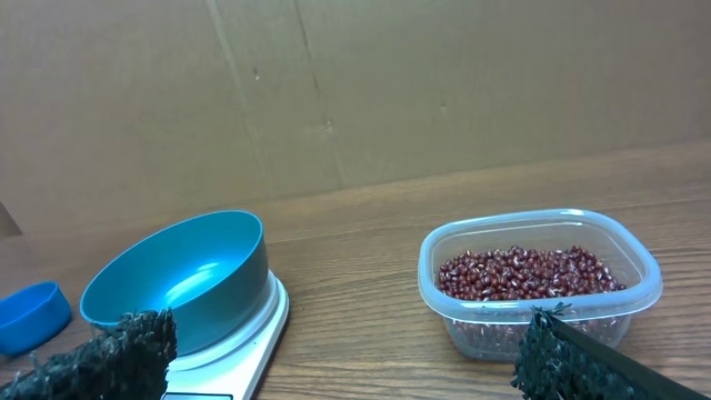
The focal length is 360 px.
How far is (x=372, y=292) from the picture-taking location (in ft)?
1.265

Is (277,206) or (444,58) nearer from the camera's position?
(444,58)

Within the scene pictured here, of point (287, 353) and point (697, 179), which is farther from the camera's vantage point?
point (697, 179)

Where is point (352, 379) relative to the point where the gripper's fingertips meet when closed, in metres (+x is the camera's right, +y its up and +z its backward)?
(0.000, -0.114, -0.201)

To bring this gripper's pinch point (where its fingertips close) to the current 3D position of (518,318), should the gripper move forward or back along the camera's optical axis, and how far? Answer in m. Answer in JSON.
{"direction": "forward", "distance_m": 0.138}

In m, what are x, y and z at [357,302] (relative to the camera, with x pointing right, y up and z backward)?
(0.005, -0.109, -0.377)

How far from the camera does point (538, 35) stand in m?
0.502

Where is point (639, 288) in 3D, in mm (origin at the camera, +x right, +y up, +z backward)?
(179, -57, -223)

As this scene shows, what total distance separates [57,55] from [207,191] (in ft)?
1.138

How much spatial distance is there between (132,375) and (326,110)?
0.555m

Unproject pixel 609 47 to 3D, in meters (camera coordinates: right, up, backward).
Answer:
(0.355, 0.208, -0.493)

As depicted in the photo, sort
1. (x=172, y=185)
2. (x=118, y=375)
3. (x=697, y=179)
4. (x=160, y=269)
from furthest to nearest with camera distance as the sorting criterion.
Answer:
(x=172, y=185) > (x=697, y=179) > (x=160, y=269) > (x=118, y=375)

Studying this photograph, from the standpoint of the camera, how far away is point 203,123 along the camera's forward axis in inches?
25.52

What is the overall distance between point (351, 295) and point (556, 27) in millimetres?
455

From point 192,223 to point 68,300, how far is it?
0.928ft

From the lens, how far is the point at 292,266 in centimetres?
46.8

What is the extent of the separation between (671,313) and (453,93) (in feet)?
1.264

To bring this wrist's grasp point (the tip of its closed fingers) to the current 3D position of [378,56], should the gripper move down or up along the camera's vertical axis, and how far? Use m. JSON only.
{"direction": "up", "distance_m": 0.252}

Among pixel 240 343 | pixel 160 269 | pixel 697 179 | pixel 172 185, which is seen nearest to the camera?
pixel 240 343

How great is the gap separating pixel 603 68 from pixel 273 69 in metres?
0.491

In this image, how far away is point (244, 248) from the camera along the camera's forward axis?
40.4cm

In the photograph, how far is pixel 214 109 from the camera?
0.633m

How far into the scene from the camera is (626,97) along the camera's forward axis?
51.7 centimetres

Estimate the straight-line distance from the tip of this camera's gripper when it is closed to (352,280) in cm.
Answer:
32.3

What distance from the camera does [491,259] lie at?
1.039ft

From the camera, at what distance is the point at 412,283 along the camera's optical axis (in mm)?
383
